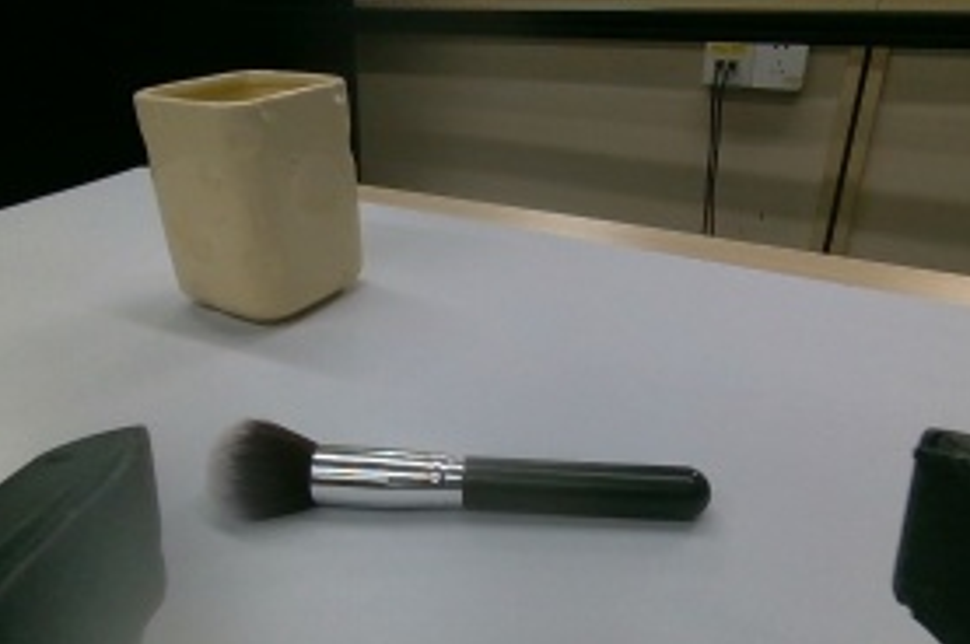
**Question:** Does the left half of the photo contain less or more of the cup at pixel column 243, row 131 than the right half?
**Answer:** more

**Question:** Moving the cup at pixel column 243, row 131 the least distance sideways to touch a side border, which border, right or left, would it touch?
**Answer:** left

